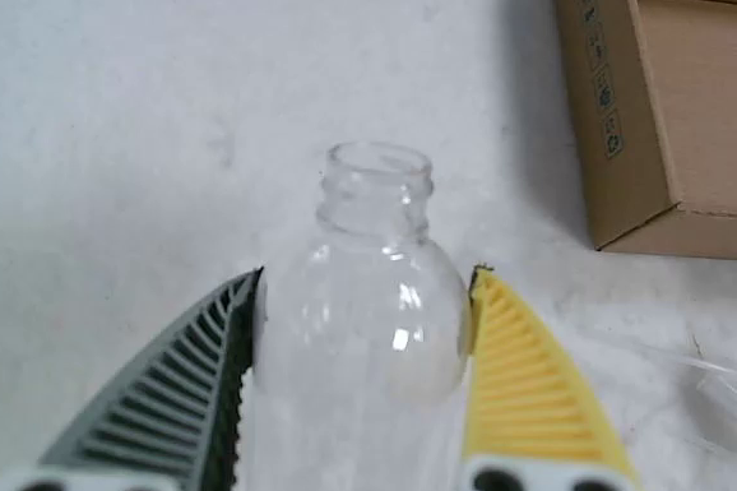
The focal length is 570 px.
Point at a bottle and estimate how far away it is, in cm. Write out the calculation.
Pixel: (364, 319)
Opposite edges: (255, 320), (468, 331)
Apparent span = sqrt((468 - 255)^2 + (331 - 320)^2) = 213 px
Real span: about 4.4 cm
Depth = focal length * real span / apparent span = 570 * 4.4 / 213 = 11.8 cm
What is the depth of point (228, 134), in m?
0.250
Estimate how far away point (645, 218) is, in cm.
21.2
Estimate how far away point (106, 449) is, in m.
0.082
